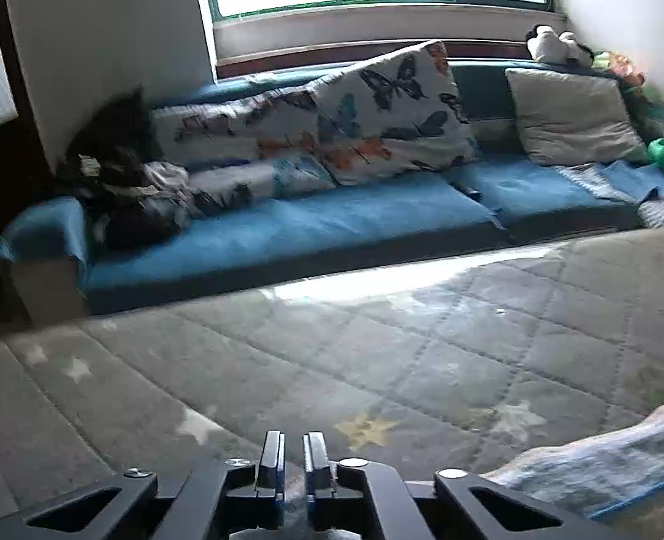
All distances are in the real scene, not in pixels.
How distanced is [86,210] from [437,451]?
1.255 metres

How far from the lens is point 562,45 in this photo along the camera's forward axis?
5.746ft

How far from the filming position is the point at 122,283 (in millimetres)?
1048

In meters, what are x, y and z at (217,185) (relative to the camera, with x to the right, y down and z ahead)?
(-0.362, -0.277, 1.423)

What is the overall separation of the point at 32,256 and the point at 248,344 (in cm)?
99.7

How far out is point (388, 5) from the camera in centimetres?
219.3

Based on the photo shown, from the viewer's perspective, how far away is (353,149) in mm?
1576

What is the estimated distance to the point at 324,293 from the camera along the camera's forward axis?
1.041 feet

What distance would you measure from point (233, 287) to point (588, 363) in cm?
94.0

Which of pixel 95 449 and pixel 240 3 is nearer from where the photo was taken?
pixel 95 449

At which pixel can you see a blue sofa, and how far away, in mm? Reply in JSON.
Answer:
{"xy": [321, 221], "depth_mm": 1245}

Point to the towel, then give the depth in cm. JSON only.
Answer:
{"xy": [658, 454], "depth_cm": 16.1}

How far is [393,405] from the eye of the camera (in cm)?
22.0

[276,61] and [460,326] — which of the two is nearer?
[460,326]

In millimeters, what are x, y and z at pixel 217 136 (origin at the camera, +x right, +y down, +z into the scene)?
(-389, -478, 1529)

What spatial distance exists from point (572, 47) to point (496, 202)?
1.179 m

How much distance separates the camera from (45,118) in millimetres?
1576

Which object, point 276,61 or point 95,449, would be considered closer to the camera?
point 95,449

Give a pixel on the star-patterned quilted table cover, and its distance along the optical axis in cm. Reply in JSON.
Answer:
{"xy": [350, 342], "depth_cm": 26.8}

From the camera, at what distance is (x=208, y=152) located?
60.11 inches
